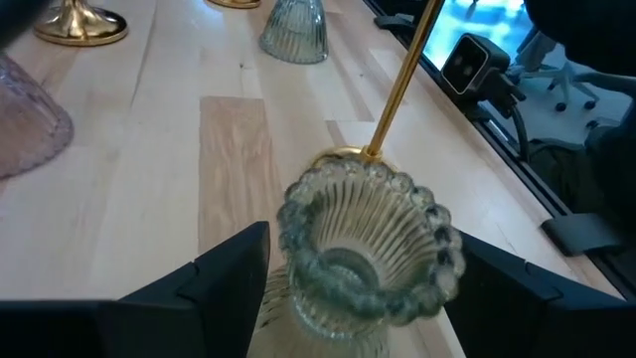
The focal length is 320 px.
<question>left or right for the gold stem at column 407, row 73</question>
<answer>right</answer>
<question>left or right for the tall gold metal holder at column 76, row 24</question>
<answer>left</answer>
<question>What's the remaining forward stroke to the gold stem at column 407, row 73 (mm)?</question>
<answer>63mm</answer>
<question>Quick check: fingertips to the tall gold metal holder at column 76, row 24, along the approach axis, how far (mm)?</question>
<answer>192mm</answer>
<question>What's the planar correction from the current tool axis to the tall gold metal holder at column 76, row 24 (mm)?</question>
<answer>left 211mm, up 88mm</answer>
